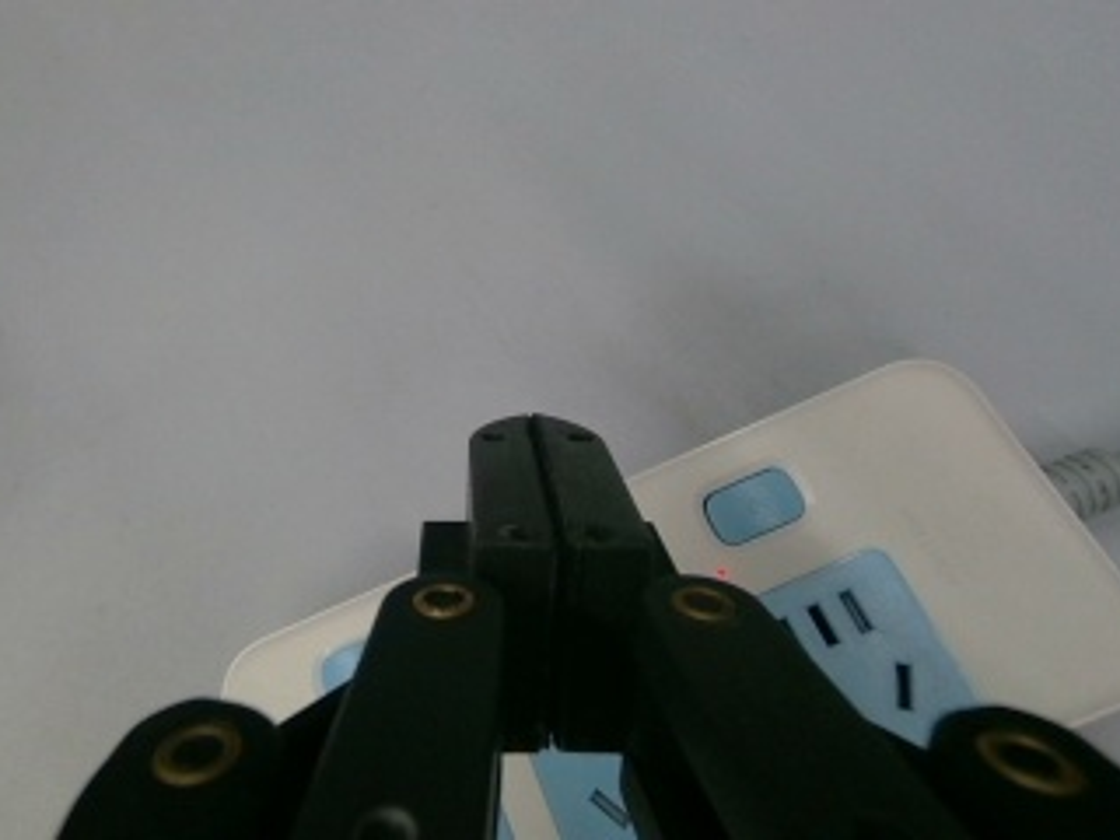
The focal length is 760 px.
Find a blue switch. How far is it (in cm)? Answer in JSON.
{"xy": [754, 505], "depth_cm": 14.9}
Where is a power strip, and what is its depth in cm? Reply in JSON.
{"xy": [869, 509], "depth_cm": 14.4}
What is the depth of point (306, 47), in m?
0.27
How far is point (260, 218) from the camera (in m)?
0.24
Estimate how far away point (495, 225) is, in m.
0.22
